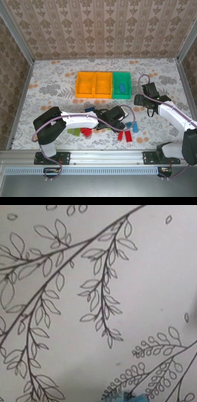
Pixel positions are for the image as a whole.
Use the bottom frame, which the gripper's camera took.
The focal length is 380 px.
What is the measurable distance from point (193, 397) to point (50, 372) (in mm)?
48

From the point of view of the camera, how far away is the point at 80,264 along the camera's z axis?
0.430ft

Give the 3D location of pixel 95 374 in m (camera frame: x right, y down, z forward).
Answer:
(-0.001, 0.023, 0.125)

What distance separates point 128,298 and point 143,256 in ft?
0.050

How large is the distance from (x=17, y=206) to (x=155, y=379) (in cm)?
7.5

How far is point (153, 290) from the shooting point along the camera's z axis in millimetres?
128

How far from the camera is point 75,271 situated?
5.16 inches

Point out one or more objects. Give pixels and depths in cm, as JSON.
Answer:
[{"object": "counter", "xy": [74, 240], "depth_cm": 13.3}]

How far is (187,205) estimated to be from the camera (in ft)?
0.432

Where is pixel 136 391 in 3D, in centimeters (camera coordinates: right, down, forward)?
(1.3, 2.9, 12.3)

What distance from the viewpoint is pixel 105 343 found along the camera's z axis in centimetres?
12.6

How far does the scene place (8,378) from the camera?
127mm

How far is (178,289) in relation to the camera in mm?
127

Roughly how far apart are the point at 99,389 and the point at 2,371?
0.106 feet

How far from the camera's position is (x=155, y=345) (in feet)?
0.410
